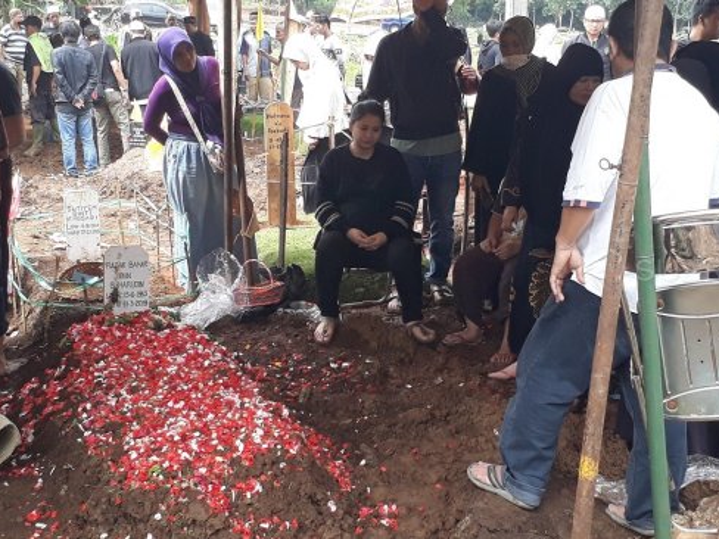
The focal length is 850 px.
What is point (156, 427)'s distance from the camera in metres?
3.76

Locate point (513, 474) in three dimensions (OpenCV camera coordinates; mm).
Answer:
(600, 800, 3312)

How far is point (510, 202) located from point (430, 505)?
6.67 feet

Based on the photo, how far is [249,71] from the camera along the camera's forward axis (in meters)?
16.5

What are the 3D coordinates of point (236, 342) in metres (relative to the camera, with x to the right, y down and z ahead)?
(-0.77, 0.46, 5.32)

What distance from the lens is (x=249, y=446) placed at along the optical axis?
3.56 metres

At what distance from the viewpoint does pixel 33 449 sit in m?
4.02

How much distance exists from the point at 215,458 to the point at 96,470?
531mm

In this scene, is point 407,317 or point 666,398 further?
point 407,317

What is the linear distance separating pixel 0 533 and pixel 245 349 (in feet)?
6.73

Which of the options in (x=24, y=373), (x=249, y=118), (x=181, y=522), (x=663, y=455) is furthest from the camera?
(x=249, y=118)

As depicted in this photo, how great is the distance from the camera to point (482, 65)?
11366 mm

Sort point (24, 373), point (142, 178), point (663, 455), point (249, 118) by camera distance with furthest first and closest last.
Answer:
1. point (249, 118)
2. point (142, 178)
3. point (24, 373)
4. point (663, 455)

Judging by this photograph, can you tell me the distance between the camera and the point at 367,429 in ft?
13.7

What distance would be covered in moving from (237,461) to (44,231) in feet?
24.7

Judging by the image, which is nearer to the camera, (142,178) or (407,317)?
(407,317)

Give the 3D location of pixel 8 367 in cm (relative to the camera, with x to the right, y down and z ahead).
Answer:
(-209, 58, 507)

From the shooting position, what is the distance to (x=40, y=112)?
540 inches

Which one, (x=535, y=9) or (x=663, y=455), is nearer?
(x=663, y=455)

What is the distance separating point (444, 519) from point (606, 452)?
34.1 inches

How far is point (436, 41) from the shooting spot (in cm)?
585

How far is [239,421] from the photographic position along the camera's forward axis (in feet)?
12.4

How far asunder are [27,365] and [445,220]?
2923 millimetres
